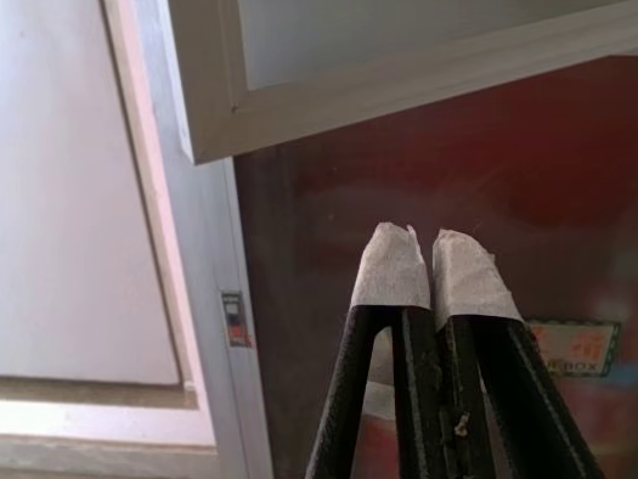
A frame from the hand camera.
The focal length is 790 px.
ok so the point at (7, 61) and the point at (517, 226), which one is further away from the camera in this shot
point at (7, 61)
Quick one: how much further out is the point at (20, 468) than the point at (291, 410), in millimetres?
414
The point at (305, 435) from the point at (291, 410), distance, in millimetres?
67
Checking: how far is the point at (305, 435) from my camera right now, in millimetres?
1023
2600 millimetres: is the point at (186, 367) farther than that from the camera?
No
